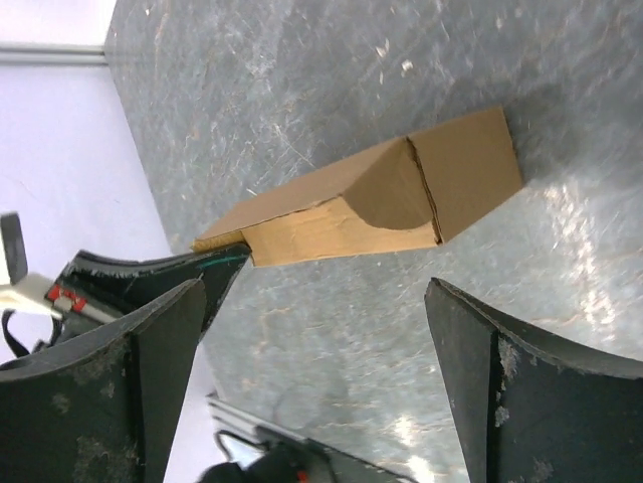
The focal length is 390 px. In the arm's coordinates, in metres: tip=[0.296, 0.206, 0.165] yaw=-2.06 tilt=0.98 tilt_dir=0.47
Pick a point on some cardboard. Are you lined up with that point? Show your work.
Cardboard: at (407, 193)
Going straight down, the gripper lands at: (411, 249)
Gap right in the image ≈ 0.001 m
Gap up in the image ≈ 0.029 m
Image right, in the arm's axes = (cos(yaw), sin(yaw)) = (cos(-2.06), sin(-2.06)) = (-0.470, -0.883)
Image up, in the arm's axes = (-sin(yaw), cos(yaw)) = (0.883, -0.470)
Move = gap right · image right + gap up · image up = 0.001 · (-0.470, -0.883) + 0.029 · (0.883, -0.470) = (0.025, -0.015) m
Target = tip + move = (0.296, 0.206) + (0.025, -0.015) = (0.321, 0.191) m
Distance to move = √(0.025² + (-0.015)²) = 0.029 m
Lined up (within 0.02 m)? 0.029 ≥ 0.02, so no
